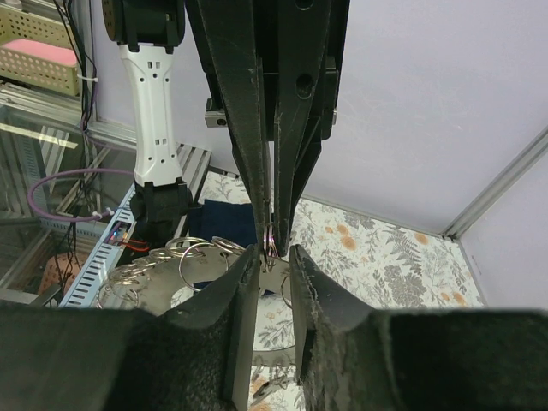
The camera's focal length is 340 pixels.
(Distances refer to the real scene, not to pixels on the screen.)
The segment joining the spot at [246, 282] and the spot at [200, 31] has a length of 4.5 in.
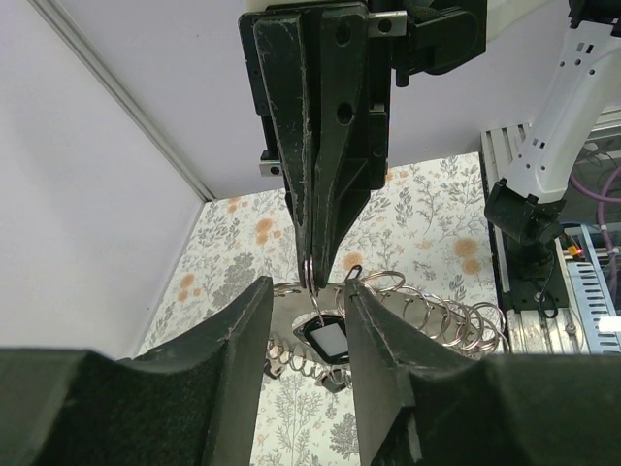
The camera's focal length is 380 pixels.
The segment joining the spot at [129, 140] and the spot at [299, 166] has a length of 33.1 in.
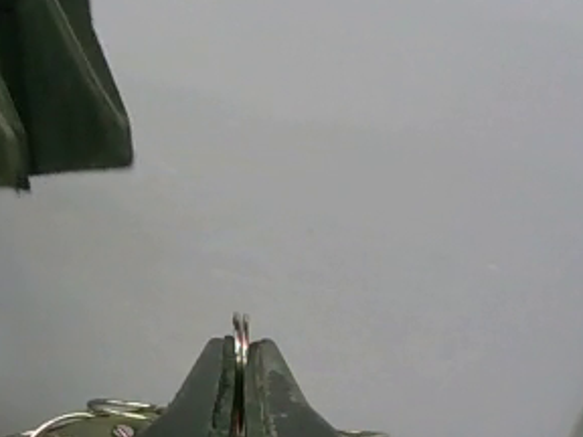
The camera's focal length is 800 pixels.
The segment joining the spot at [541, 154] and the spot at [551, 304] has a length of 7.0 in.
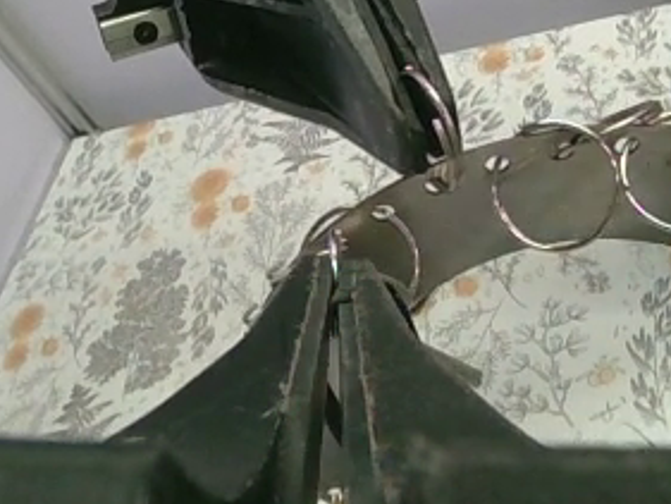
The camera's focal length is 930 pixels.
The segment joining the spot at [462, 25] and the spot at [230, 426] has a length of 35.0 in.
